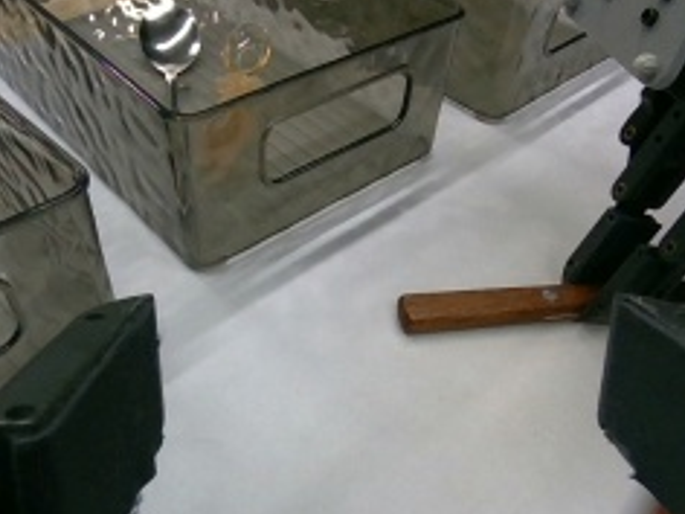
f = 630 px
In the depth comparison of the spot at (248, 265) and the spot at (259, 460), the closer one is the spot at (259, 460).
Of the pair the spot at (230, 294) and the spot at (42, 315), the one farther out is the spot at (230, 294).
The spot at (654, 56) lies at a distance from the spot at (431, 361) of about 12.7 centimeters.
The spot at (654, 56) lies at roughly 18.2 centimeters from the camera.
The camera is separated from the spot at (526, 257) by 28.8 centimeters.
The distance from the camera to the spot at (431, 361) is 24.2 centimeters.
